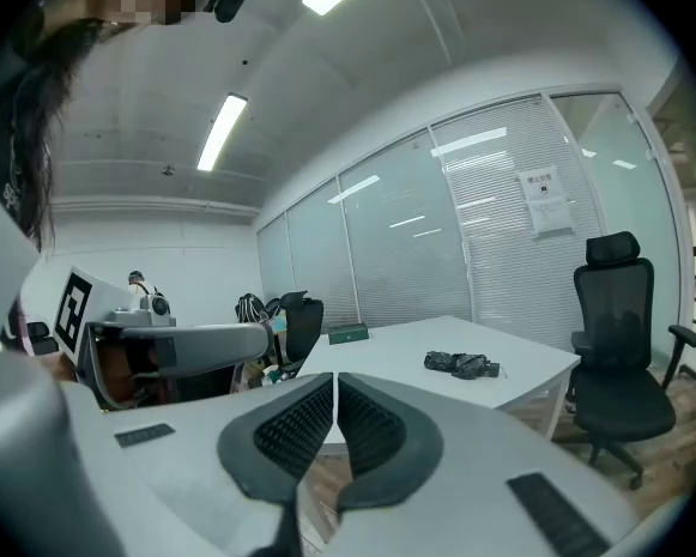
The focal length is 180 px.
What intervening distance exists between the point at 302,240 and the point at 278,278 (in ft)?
2.519

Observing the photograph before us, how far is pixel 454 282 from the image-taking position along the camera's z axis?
128.1 centimetres

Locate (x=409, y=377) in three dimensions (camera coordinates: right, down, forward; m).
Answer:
(0.209, 0.337, 0.557)

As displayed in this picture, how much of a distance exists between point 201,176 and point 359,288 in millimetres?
2908

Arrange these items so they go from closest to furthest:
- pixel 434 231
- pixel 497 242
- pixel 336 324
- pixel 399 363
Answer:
pixel 399 363 < pixel 497 242 < pixel 434 231 < pixel 336 324

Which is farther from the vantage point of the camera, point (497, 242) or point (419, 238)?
point (419, 238)

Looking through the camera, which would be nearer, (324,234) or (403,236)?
(403,236)

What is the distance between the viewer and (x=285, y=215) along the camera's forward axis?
239.5 centimetres

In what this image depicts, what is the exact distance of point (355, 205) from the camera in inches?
69.22

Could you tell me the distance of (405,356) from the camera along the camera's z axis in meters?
0.729

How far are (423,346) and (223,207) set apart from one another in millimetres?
2990

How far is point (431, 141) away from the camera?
4.084 feet

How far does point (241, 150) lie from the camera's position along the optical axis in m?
2.114

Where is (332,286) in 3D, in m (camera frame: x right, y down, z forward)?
(-0.174, 0.095, 2.009)

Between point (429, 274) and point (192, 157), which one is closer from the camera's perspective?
point (429, 274)

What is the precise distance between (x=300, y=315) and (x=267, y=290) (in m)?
1.741

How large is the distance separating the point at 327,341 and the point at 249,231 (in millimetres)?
2695

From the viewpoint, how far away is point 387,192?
1.542 m

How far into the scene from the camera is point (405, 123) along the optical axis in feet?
4.439

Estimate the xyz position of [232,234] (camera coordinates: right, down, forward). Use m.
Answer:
(-1.921, -0.746, 2.663)

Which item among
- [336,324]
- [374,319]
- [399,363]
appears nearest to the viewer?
[399,363]

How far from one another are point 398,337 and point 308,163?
2.265 meters

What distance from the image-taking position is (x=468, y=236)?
1185mm
